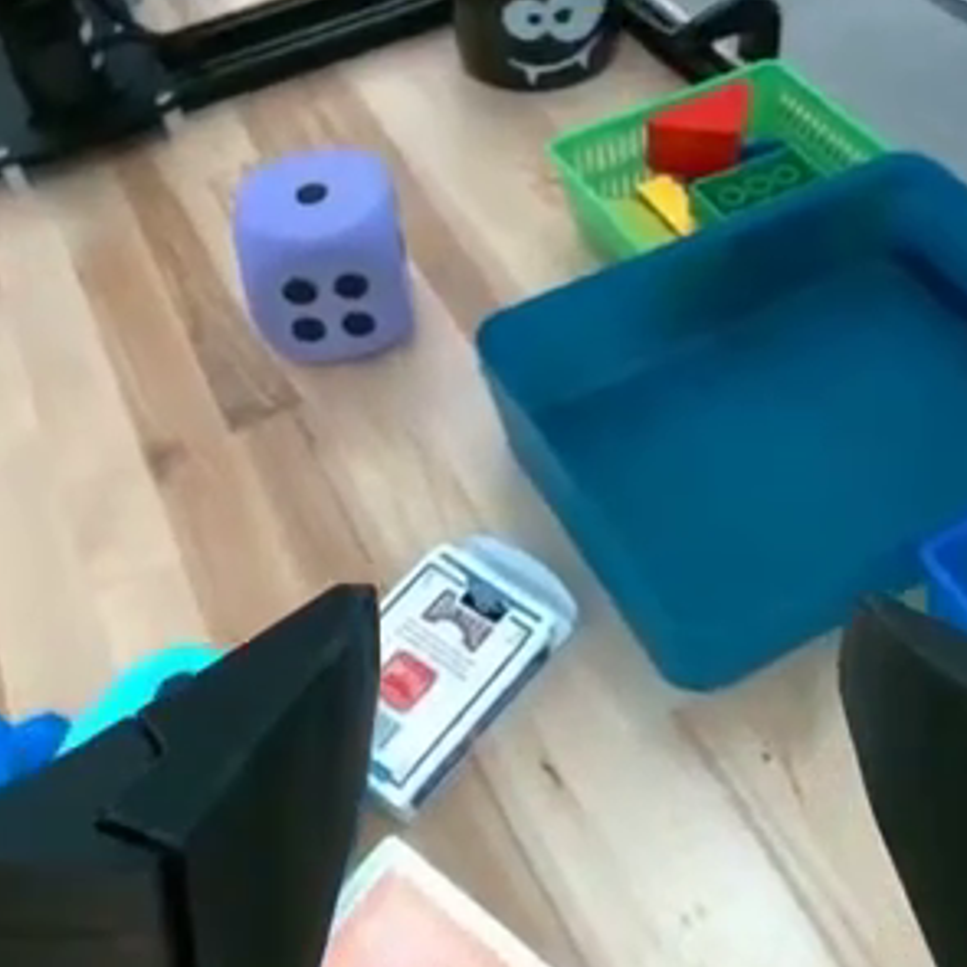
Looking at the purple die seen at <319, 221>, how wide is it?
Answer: 7.8 centimeters
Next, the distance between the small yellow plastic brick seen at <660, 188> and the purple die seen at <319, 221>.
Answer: 18.9 centimeters
